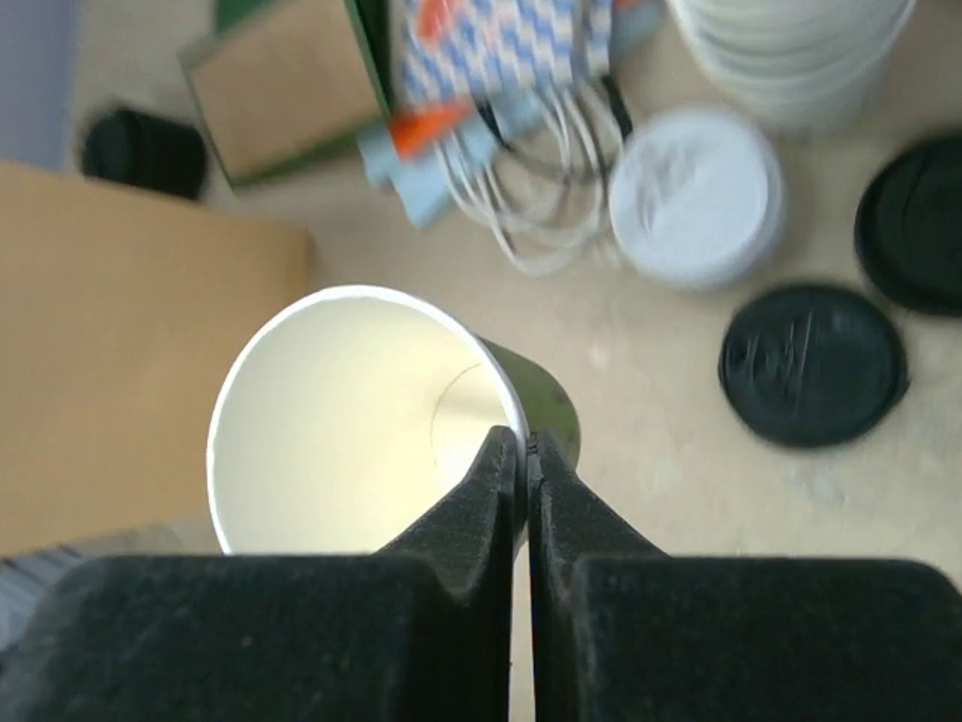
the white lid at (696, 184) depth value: 33 cm
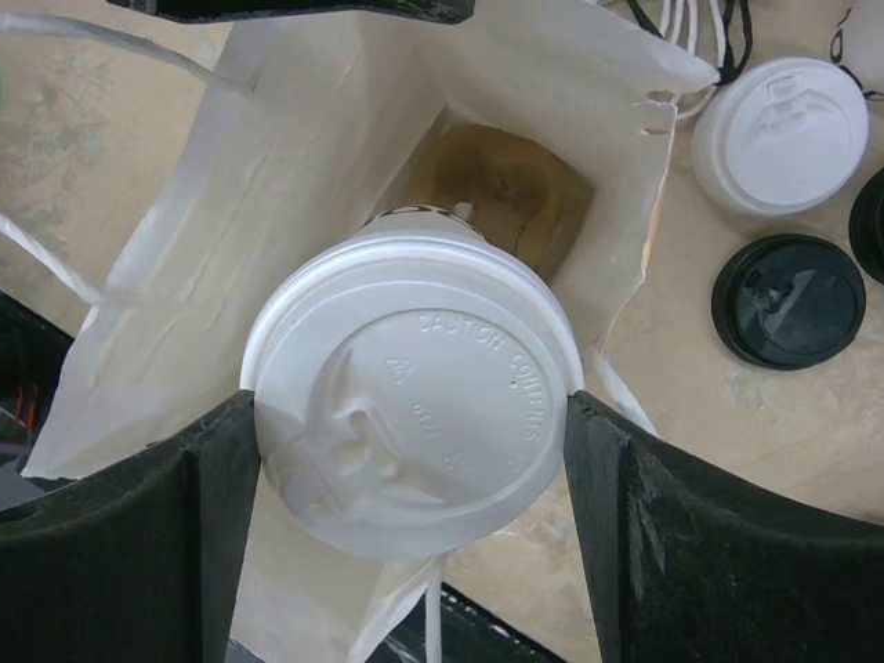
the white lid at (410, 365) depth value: 14 cm
